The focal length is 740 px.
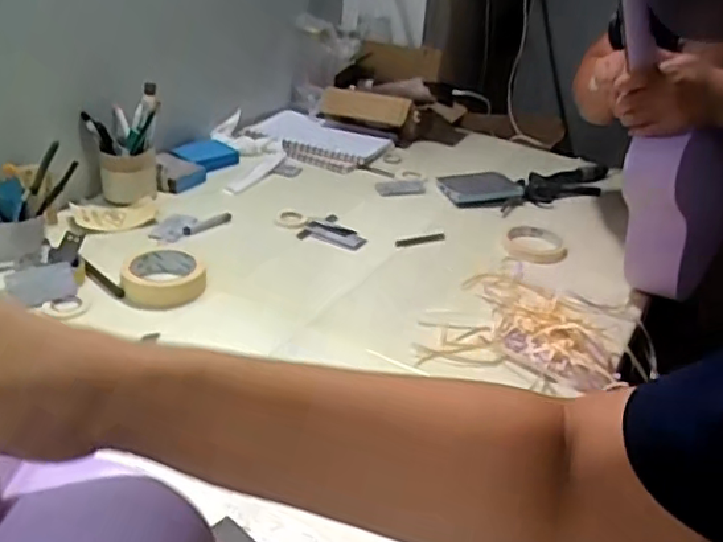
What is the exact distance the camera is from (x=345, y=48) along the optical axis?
1.371 m

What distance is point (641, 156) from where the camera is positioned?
2.674 feet

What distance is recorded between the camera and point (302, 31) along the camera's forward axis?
1316 millimetres

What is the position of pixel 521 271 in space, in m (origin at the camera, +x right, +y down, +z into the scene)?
(0.215, 0.001, 0.989)

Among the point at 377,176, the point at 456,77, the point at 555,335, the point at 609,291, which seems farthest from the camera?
the point at 456,77

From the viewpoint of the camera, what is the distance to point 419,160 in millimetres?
1252

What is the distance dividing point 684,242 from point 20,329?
0.793 meters

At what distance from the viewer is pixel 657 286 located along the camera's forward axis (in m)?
0.926

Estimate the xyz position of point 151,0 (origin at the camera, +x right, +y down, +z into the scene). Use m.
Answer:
(-0.375, -0.483, 1.319)

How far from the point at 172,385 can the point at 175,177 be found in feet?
3.163

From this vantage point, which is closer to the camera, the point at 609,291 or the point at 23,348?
the point at 23,348

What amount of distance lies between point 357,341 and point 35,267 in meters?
0.396

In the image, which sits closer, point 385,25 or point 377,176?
point 377,176

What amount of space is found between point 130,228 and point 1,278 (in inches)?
9.02

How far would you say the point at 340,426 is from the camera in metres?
0.291

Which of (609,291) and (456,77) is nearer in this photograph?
(609,291)

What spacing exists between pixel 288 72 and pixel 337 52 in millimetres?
98

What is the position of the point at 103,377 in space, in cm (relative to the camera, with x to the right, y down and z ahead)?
(-8.8, 3.6, 25.2)

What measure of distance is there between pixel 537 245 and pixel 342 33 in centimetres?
61.3

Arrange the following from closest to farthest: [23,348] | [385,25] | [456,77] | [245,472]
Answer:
[23,348] < [245,472] < [385,25] < [456,77]

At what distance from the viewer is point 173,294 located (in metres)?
0.888

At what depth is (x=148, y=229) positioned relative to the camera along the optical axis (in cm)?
104.3

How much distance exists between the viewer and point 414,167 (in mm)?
1238
